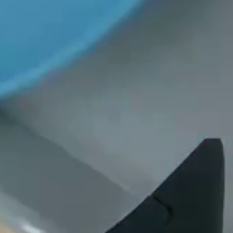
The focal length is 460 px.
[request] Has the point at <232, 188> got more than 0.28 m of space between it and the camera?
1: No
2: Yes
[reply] 1
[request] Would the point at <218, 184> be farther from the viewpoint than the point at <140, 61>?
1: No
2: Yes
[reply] 1
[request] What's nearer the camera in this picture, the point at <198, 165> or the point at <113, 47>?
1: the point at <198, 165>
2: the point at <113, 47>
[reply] 1
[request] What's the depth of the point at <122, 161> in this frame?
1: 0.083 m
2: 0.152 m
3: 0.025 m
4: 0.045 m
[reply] 2
